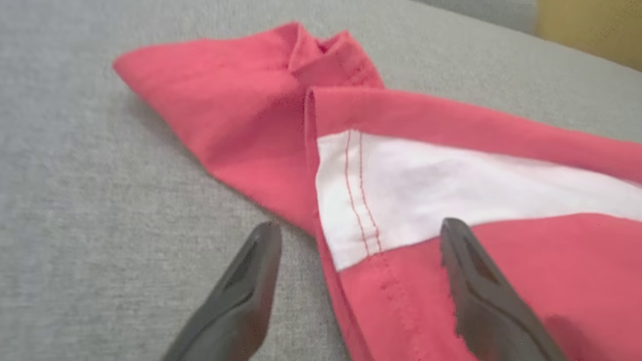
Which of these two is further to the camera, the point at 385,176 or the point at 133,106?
the point at 133,106

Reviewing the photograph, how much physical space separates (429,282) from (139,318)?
0.085m

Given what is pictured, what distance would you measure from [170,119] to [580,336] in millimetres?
147

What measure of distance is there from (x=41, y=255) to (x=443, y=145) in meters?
0.131

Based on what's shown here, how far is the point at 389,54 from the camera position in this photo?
0.238 metres

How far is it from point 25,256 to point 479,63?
10.42 inches

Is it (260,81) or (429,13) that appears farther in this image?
(429,13)

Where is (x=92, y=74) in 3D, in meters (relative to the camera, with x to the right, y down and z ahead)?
(-0.089, -0.041, 0.166)

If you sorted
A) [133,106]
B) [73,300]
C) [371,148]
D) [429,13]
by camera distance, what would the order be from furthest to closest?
1. [429,13]
2. [133,106]
3. [371,148]
4. [73,300]

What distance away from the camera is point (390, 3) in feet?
0.970

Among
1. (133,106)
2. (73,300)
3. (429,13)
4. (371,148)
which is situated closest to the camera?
(73,300)

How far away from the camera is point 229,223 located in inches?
5.62

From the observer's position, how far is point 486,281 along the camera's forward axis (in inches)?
3.15

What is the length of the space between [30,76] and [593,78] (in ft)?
1.263

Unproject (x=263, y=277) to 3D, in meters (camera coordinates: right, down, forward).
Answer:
(-0.012, 0.021, 0.087)

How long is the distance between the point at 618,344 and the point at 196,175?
143mm

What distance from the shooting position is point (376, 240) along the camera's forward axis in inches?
4.96

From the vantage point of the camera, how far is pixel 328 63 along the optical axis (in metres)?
0.145

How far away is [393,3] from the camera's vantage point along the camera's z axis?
29.8 centimetres

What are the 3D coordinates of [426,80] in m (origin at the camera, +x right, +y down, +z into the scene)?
(0.061, -0.057, 0.230)

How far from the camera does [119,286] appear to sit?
0.400ft

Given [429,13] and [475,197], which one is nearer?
[475,197]

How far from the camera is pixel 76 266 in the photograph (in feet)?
0.401
